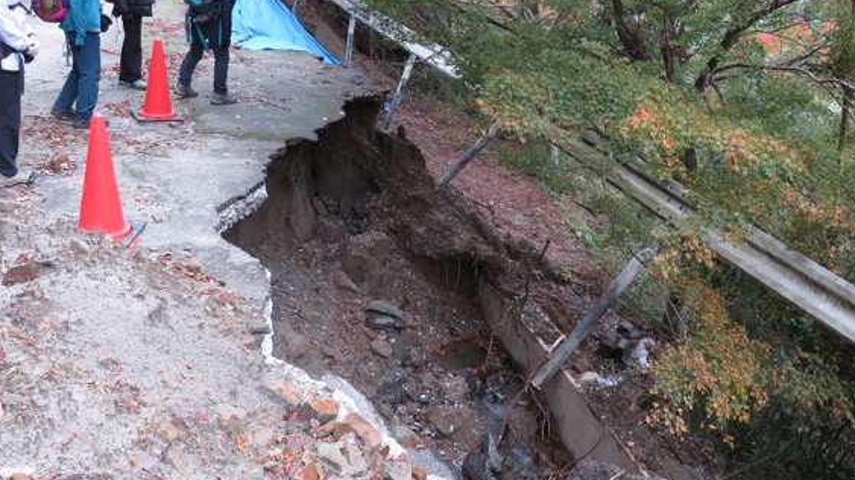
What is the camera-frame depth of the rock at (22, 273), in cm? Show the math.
Edges: (2, 279), (42, 267)
Actual span across the line of sight: about 19.9 cm
Span in pixels = sqrt((42 - 2)^2 + (279 - 267)^2) = 42 px
Focal length: about 740 px
Distance from the camera = focal length * actual span / span in pixels = 740 * 19.9 / 42 = 350.6 cm
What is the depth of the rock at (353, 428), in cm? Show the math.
Edges: (314, 429), (383, 444)
Actual span across the line of sight: about 29.7 cm
Span in pixels = sqrt((383 - 314)^2 + (444 - 429)^2) = 71 px
Distance from the camera = focal length * actual span / span in pixels = 740 * 29.7 / 71 = 309.5 cm
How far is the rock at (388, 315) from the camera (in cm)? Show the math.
Edges: (365, 312), (404, 315)
Actual span across the line of sight: about 36.9 cm
Span in pixels = sqrt((404 - 365)^2 + (315 - 312)^2) = 39 px
Distance from the camera = focal length * actual span / span in pixels = 740 * 36.9 / 39 = 700.2 cm
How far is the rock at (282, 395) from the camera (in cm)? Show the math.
Edges: (269, 380), (300, 407)
Actual span across the line of sight: about 17.8 cm
Span in pixels = sqrt((300 - 269)^2 + (407 - 380)^2) = 41 px
Distance from the camera = focal length * actual span / span in pixels = 740 * 17.8 / 41 = 321.3 cm
